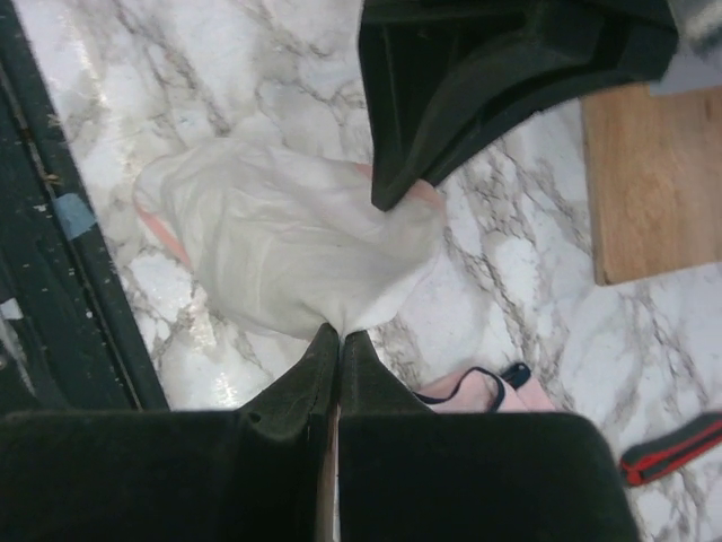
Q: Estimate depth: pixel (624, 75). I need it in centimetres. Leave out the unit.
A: 11.5
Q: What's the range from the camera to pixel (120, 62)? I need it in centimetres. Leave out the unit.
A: 33.1
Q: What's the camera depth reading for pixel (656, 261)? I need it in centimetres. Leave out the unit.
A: 42.9
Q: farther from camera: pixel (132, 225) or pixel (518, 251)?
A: pixel (518, 251)
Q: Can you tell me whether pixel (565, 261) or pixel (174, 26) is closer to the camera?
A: pixel (174, 26)
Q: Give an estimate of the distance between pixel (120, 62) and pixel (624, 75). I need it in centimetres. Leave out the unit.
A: 35.0
